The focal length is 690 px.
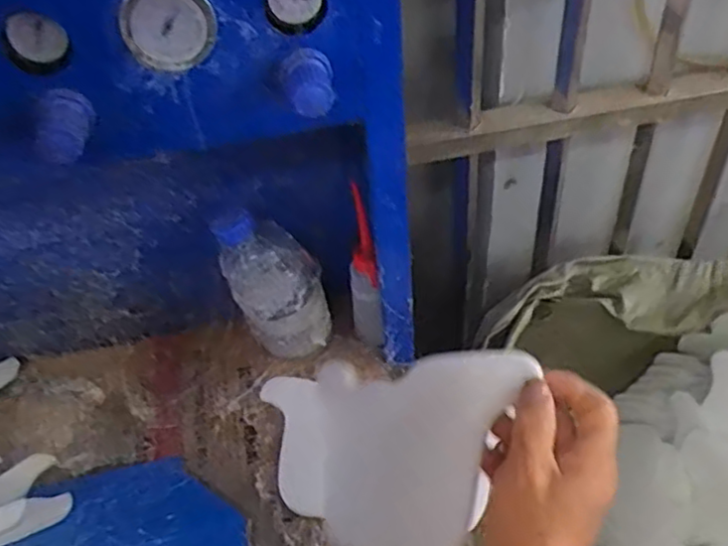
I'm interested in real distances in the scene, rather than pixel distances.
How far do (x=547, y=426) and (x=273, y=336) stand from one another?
35.3cm

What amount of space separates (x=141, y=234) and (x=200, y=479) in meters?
0.24

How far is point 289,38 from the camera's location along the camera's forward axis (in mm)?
461

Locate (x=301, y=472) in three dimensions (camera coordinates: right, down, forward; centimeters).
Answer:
(-5.5, 17.5, 60.8)

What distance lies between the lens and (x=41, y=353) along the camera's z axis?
74.1 centimetres

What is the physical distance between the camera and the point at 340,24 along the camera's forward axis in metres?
0.45

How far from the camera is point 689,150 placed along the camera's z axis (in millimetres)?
809

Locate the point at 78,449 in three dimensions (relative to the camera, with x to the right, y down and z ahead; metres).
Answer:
(-0.277, 0.171, 0.672)

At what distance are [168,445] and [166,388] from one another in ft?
0.21

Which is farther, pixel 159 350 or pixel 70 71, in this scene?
pixel 159 350

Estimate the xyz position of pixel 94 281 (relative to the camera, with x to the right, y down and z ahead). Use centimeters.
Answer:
(-26.9, 0.8, 69.1)

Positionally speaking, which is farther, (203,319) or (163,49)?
(203,319)

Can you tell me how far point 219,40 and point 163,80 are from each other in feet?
0.15

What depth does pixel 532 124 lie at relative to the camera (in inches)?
26.59

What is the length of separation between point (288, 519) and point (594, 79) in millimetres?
507

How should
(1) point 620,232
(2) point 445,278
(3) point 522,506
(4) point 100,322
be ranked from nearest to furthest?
(3) point 522,506 → (4) point 100,322 → (1) point 620,232 → (2) point 445,278

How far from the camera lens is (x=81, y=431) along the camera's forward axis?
685 millimetres

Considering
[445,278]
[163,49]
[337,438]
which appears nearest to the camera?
[163,49]

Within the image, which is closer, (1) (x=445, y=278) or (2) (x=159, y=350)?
(2) (x=159, y=350)

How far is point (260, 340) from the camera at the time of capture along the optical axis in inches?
27.49

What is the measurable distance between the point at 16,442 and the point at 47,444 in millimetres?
34

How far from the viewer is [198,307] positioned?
73.8cm

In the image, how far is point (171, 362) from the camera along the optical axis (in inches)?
28.55
